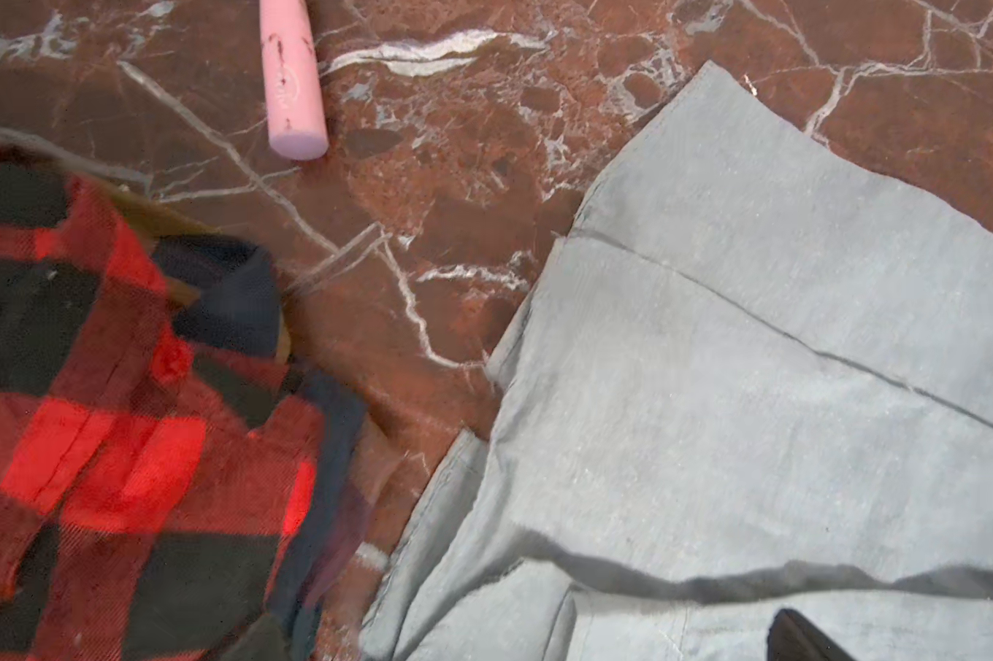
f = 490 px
Swiping the pink handle at (x=286, y=33) toward the gripper: left or right, from the camera's view?
Right

To slip past the red-and-black plaid shirt at (x=71, y=477) without contact, should the gripper travel along the right or left part of the frame?
Right

Placing a thin print of this photo face up on a lightbox and looking down, which side would the pink handle at (x=286, y=33) appear on: left or right?
Left

